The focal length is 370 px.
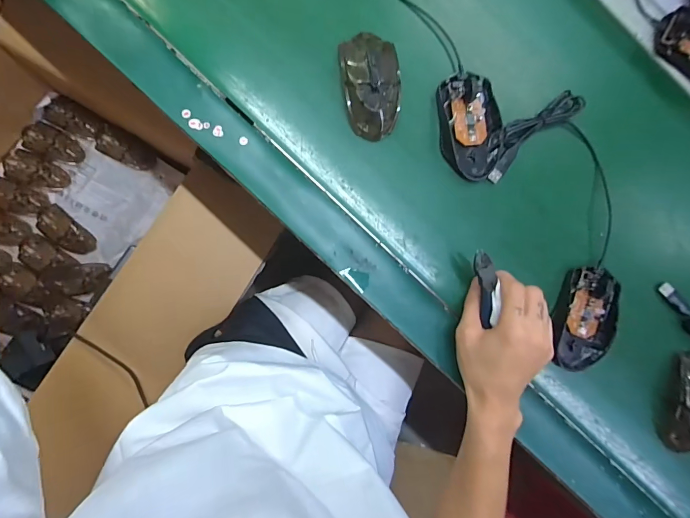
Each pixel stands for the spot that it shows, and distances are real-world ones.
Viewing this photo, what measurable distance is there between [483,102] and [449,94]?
0.039 metres

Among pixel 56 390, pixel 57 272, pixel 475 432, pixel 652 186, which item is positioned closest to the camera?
pixel 475 432

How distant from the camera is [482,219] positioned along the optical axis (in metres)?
0.401

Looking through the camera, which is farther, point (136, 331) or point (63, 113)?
point (63, 113)

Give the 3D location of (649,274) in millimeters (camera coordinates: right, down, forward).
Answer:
(357, 18, 417)

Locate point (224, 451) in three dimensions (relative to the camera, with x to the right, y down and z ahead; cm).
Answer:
(-11.0, 17.7, 34.7)

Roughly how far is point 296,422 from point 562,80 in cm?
59.9

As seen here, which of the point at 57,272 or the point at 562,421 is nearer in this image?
the point at 562,421

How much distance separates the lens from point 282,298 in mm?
618

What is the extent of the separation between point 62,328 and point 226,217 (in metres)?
0.374

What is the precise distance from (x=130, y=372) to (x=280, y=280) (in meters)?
0.266

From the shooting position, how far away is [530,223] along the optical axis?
1.321 feet

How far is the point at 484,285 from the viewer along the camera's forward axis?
360 millimetres

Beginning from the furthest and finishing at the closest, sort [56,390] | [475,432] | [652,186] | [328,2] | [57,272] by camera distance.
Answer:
[57,272] > [56,390] > [652,186] > [328,2] > [475,432]

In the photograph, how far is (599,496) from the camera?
0.390 metres

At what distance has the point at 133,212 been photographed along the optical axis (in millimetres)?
777

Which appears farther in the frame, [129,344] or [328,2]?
[129,344]

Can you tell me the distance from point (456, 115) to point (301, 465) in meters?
0.420

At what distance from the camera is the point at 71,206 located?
748mm

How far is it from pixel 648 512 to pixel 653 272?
0.870 feet

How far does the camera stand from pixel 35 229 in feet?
2.448

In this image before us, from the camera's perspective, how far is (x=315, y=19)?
393 mm

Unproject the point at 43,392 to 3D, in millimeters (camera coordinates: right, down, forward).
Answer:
(-444, 197, 567)
